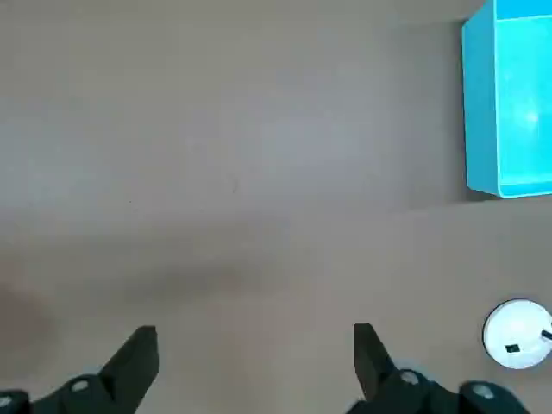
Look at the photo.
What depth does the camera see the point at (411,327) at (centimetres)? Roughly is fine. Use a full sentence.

The point at (411,327) appears at a camera distance of 62 centimetres.

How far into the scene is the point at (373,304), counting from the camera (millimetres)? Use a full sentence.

The range from the camera to the point at (373,304) is 619 millimetres.

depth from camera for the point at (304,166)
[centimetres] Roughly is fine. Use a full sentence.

In this image, the depth of the point at (304,166) is roughly 60 centimetres.

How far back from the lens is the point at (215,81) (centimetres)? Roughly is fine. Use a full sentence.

In this image, the depth of the point at (215,81) is roughly 58 centimetres.

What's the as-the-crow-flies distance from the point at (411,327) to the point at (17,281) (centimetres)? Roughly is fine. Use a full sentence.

As the crow flies, the point at (411,327) to the point at (17,281) is 73 centimetres.

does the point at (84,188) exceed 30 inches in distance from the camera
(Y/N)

N

